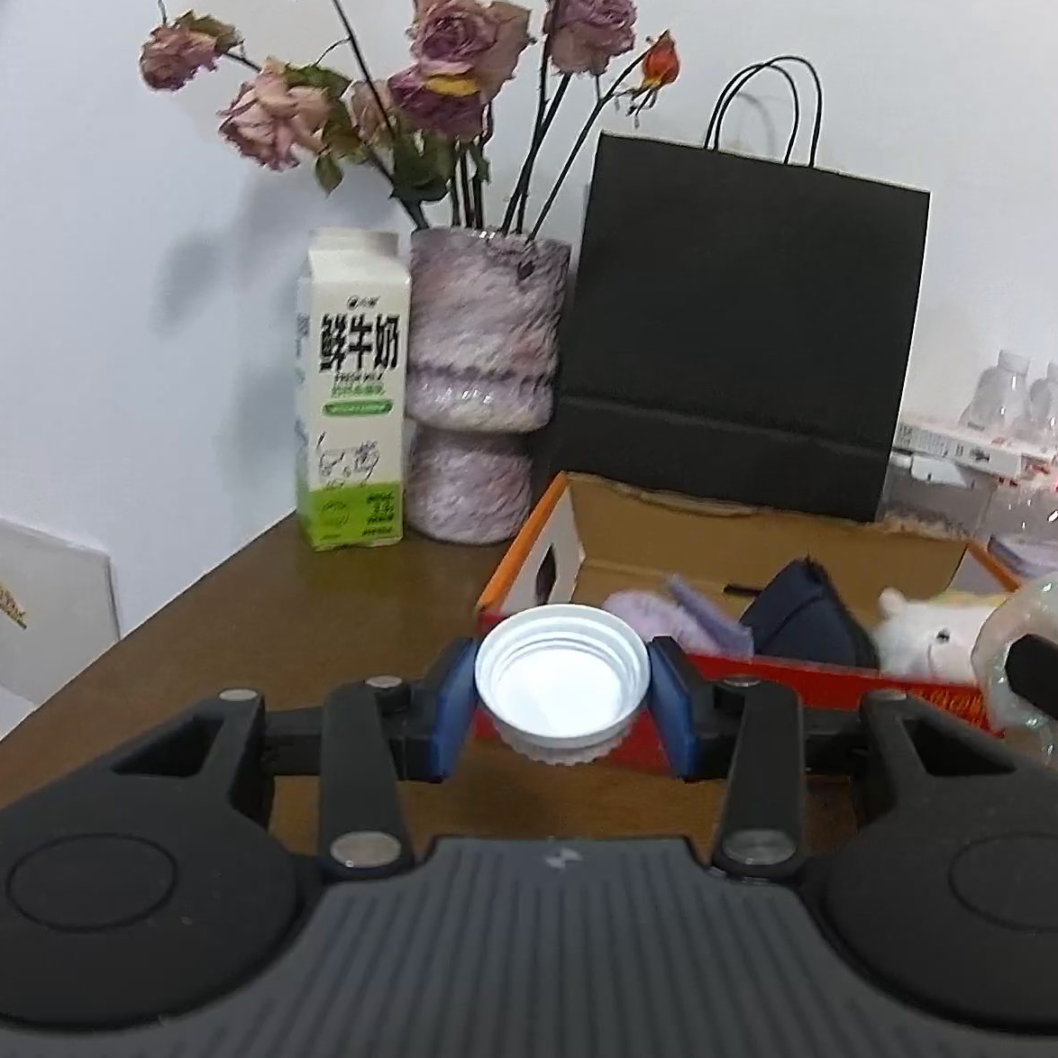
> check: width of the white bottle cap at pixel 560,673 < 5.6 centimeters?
yes
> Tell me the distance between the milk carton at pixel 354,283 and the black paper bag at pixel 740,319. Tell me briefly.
27.7 centimeters
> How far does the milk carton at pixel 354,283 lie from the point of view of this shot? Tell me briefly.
Roughly 44.3 centimeters.
